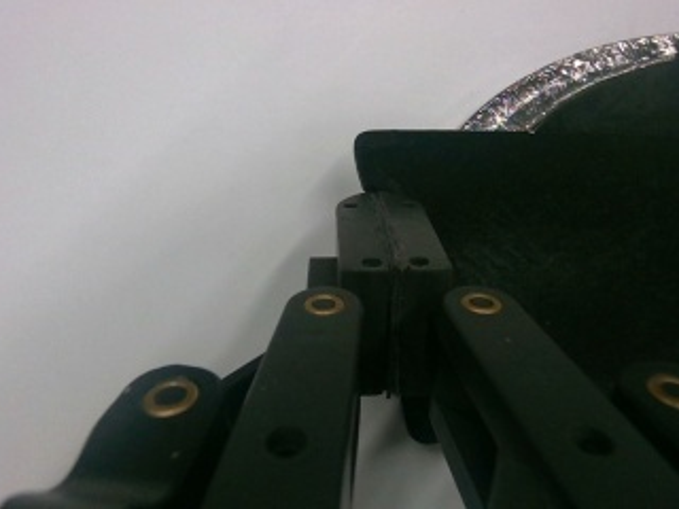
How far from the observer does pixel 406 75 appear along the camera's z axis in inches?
5.33

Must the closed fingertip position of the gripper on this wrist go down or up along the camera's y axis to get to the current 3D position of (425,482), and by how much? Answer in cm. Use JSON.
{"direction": "down", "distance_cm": 5.1}

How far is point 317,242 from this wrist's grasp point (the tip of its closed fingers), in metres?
0.014

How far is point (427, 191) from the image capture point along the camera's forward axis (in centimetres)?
10.2

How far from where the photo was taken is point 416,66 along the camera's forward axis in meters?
0.137

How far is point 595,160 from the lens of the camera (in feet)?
0.347

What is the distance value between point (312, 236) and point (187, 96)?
58mm

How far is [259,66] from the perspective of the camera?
5.37 inches

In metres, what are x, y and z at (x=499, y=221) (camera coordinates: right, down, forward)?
(0.036, -0.007, 0.102)

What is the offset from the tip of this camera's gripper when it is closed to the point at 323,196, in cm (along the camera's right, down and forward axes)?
(-1.1, -1.1, 1.2)

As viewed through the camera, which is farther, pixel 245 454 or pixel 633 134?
pixel 633 134

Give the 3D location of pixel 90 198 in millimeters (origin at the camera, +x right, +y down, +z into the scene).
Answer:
(-64, -14, 119)

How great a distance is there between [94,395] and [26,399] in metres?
0.014

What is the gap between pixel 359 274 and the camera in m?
0.071

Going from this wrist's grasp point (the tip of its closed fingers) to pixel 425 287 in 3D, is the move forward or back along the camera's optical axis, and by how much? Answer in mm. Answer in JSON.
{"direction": "back", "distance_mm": 36}

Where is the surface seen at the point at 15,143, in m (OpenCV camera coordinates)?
(-0.088, -0.030, 0.126)

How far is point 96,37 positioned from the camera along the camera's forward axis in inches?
5.57

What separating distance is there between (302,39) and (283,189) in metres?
0.053

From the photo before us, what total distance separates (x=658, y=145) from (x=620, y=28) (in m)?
0.060

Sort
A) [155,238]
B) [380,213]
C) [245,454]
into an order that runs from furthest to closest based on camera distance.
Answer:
[155,238] > [380,213] > [245,454]

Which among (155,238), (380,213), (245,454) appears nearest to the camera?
(245,454)

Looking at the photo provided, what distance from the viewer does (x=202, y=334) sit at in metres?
0.105

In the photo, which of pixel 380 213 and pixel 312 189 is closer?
pixel 380 213

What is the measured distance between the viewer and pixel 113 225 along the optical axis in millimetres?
116

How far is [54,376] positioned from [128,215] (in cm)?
4.1

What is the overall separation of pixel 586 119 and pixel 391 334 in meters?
0.077
